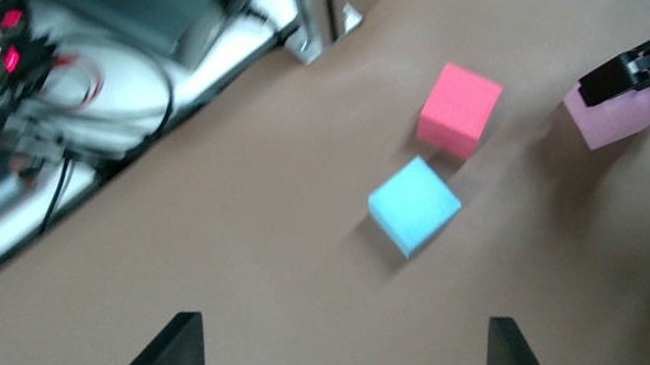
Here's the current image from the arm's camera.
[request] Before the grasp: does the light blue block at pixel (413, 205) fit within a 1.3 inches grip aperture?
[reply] No
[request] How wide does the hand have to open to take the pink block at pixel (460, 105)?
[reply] I'd say 2.3 inches.
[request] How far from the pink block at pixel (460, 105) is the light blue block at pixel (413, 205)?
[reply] That's roughly 4.2 inches.
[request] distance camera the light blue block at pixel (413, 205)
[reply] Roughly 16.9 inches from the viewpoint.
